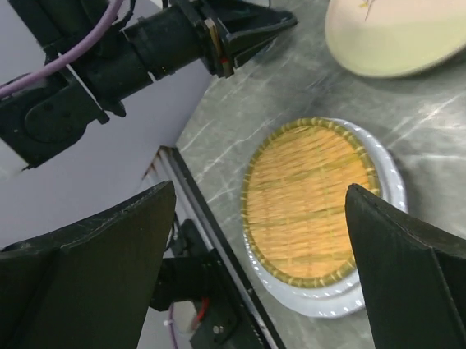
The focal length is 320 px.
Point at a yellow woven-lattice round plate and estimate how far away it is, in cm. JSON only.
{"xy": [302, 172], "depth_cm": 36.6}
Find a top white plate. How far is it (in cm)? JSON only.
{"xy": [404, 11], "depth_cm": 35.8}
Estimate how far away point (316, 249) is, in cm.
33.2
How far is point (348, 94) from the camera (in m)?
0.394
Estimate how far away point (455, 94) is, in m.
0.310
